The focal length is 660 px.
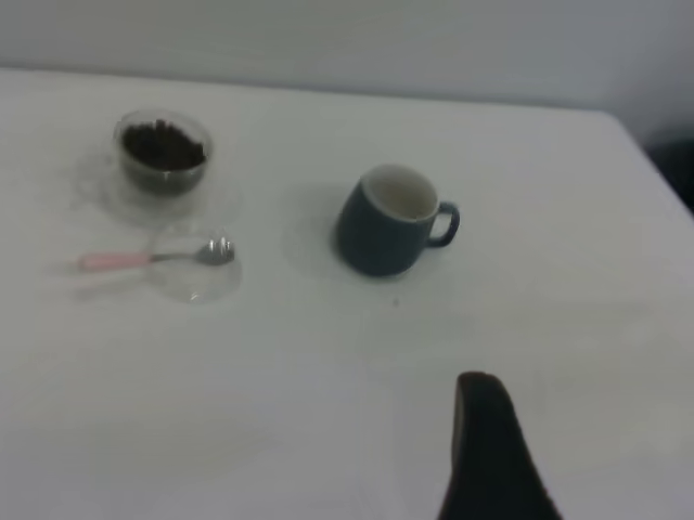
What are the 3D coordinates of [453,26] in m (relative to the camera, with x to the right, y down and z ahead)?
(0.121, -0.294, 0.813)

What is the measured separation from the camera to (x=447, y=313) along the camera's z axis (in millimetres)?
661

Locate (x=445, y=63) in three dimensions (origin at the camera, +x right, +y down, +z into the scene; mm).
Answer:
(117, -263, 859)

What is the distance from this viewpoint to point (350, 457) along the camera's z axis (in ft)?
1.759

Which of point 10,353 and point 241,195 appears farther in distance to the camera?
point 241,195

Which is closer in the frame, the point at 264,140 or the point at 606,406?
the point at 606,406

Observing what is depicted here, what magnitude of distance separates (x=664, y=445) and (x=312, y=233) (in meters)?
0.398

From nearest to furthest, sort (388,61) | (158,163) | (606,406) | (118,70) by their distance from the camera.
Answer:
(158,163), (606,406), (118,70), (388,61)

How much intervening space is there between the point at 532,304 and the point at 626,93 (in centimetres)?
48.8

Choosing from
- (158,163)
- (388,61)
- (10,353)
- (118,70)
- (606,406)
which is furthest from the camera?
(388,61)

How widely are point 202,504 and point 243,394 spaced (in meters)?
0.092

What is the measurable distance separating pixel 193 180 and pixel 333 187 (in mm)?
175

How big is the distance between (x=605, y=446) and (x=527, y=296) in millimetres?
171

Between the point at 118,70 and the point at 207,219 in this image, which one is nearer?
the point at 207,219

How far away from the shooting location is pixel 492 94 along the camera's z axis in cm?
93.3

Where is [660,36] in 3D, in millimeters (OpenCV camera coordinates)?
(425, -321, 929)

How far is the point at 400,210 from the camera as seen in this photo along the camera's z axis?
624 millimetres

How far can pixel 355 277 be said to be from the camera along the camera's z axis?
0.652 metres

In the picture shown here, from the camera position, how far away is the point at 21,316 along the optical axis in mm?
523

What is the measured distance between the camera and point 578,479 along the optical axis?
23.20 inches

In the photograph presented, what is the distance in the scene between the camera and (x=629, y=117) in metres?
1.072

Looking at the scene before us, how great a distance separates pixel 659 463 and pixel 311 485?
0.339 metres

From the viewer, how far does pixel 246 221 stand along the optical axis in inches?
25.71
